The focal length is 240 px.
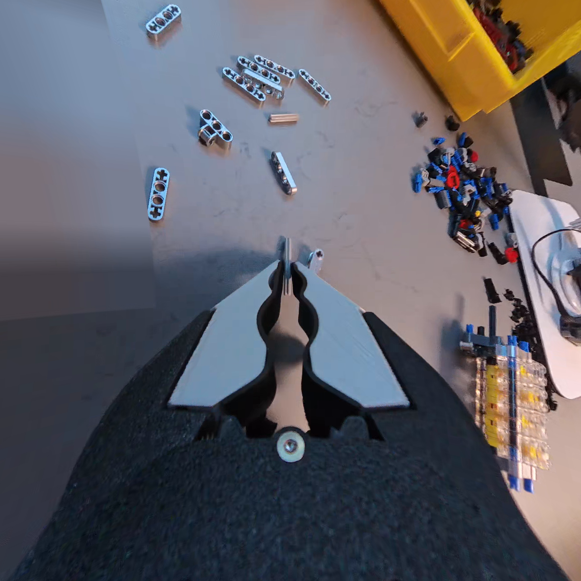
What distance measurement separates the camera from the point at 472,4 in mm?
324

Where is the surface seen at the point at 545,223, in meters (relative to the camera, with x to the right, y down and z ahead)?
(0.303, -0.079, 0.290)

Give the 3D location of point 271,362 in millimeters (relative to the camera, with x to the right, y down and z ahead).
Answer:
(-6, 23, 76)

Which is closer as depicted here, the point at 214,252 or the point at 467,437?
the point at 467,437

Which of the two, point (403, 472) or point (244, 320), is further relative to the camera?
point (244, 320)

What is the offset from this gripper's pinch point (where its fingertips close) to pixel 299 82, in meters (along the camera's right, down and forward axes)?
(0.007, -0.148, 0.038)

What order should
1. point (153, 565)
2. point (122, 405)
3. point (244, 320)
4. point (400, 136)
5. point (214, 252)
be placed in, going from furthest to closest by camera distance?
point (400, 136) > point (214, 252) > point (244, 320) > point (122, 405) > point (153, 565)

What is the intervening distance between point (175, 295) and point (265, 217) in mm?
73

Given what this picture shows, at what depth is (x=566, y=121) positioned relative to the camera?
375 mm

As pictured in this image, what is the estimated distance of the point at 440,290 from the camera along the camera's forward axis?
0.681ft

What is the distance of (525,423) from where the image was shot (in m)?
0.16

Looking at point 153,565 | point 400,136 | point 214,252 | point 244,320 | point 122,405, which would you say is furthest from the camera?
point 400,136

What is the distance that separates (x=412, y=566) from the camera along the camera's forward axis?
38 millimetres

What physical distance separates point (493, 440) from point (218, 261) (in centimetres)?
21.7

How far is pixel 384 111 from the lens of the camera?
223mm

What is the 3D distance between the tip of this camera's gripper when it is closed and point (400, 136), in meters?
0.18

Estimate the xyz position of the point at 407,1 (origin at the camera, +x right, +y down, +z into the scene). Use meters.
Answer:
(0.109, -0.269, 0.227)

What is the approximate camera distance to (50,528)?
4.5 cm

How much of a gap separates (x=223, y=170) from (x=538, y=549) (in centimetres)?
18.4

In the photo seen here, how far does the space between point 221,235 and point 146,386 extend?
0.319 ft

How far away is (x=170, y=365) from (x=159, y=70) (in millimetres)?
180

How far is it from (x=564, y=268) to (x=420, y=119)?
9.15 inches

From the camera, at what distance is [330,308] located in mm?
98

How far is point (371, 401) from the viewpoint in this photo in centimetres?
6.5

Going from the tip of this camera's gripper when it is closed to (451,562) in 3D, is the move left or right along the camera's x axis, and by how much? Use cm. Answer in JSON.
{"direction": "right", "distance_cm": 2.5}

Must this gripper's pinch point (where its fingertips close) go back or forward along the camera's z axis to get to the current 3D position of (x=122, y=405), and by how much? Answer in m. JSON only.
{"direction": "back", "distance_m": 0.089}

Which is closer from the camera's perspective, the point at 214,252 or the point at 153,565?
the point at 153,565
